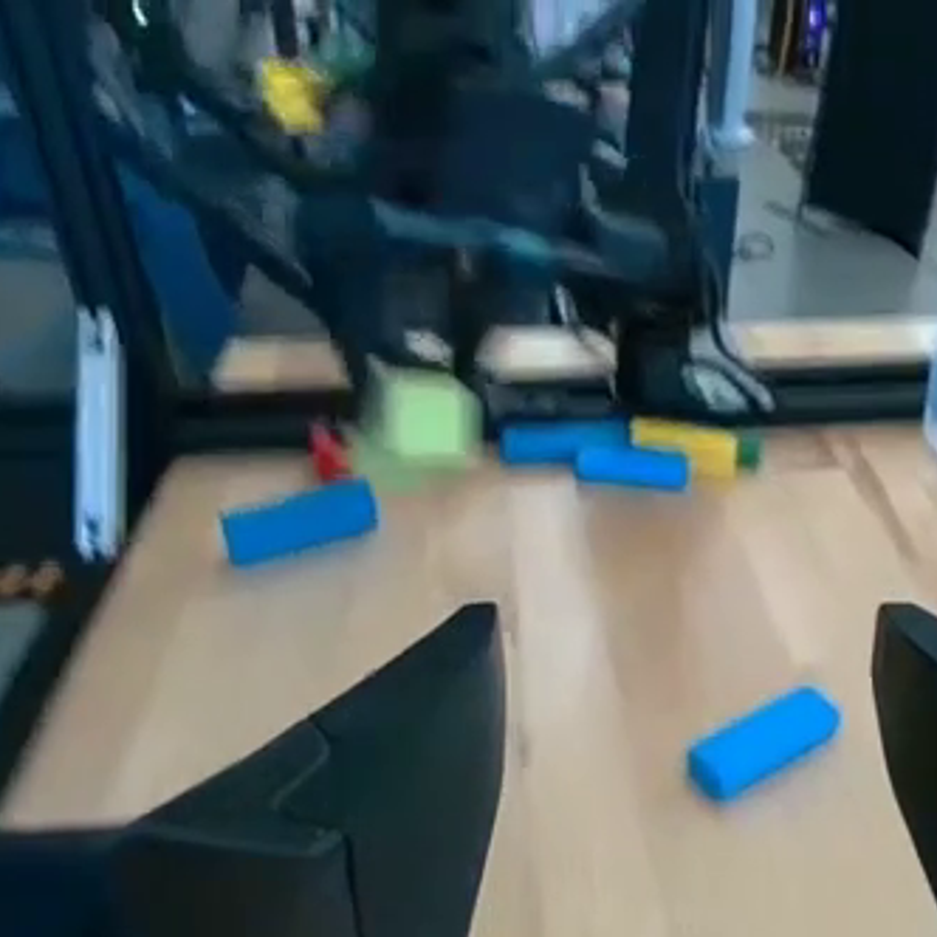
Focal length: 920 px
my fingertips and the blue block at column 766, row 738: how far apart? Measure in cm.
The gap between the jaw tips and the blue block at column 766, row 738 is about 33.6 cm.

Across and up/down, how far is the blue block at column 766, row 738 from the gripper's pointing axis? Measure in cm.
To center the blue block at column 766, row 738 on the tool axis, the gripper moves 6.7 cm right and 19.7 cm down.

